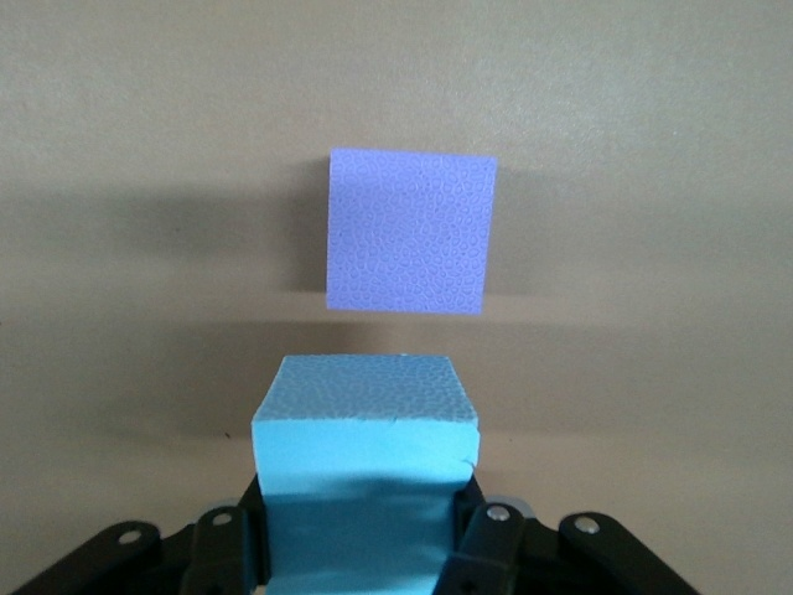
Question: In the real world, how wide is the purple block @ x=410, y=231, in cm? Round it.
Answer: Close to 6 centimeters.

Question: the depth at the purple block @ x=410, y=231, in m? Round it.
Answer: Roughly 0.17 meters from the viewpoint.

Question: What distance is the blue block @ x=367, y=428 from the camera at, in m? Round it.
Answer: It's about 0.12 meters away.

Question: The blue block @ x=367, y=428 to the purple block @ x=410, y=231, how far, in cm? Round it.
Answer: Estimated: 8 centimeters.

